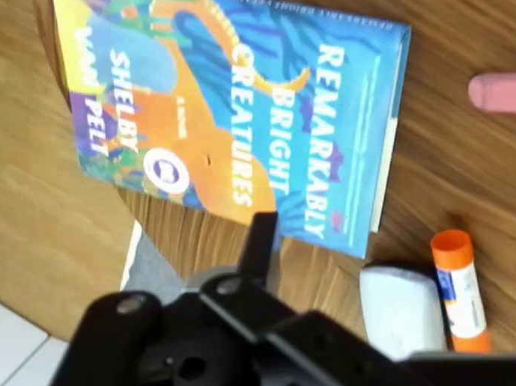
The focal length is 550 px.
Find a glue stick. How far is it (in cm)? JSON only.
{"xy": [451, 247], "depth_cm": 36.4}
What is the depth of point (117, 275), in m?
1.878
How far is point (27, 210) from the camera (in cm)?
186.9
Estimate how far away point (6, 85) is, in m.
1.607
